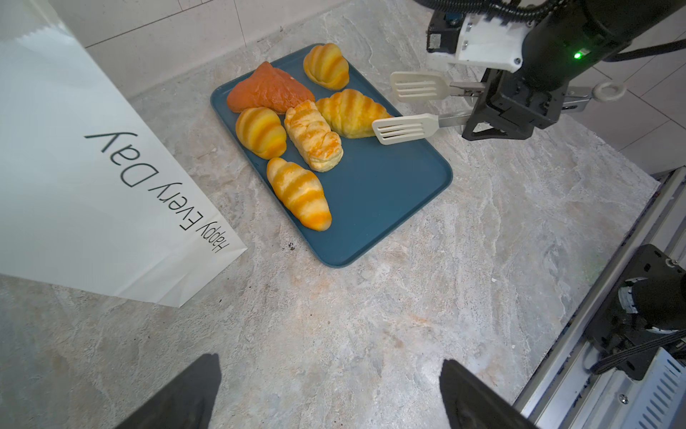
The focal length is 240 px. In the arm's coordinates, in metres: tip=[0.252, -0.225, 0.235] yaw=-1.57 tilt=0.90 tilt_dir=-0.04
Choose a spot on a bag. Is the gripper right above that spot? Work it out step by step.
Bag: pixel (56, 156)
Where the gripper would land: (319, 352)
Gap right in the image: about -0.139 m
Gap up in the image: about 0.090 m
Image right, in the arm's axes = (cos(yaw), sin(yaw)) = (cos(-1.57), sin(-1.57)) = (0.001, -1.000)
Image up, in the arm's axes = (-sin(yaw), cos(yaw)) = (1.000, 0.001)
Move = gap right * image right + gap up * image up = -0.139 * (0.001, -1.000) + 0.090 * (1.000, 0.001) = (0.090, 0.139) m
New position = tip + move = (0.252, -0.225) + (0.090, 0.139) = (0.342, -0.086) m
Length of the move = sqrt(0.090^2 + 0.139^2) = 0.166 m
Lined up (within 0.02 m)? 0.166 >= 0.02, so no
